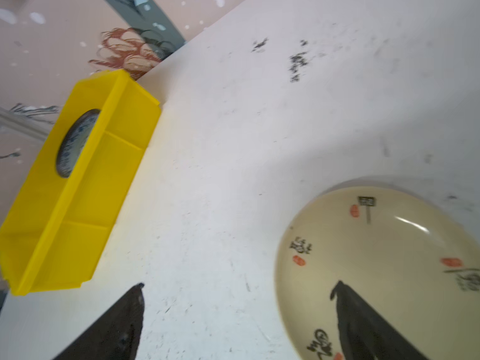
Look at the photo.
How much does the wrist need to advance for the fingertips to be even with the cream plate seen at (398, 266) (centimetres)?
6.1 centimetres
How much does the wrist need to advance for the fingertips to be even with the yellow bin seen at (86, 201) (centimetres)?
23.2 centimetres
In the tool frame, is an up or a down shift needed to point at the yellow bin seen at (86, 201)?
down
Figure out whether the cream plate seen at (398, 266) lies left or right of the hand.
right
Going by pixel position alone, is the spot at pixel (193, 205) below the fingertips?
no
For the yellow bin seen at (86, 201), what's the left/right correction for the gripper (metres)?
left: 0.258 metres
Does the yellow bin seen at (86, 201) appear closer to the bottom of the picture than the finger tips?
no
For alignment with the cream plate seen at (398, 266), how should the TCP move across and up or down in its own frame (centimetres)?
right: 12.6 centimetres / down: 5.0 centimetres
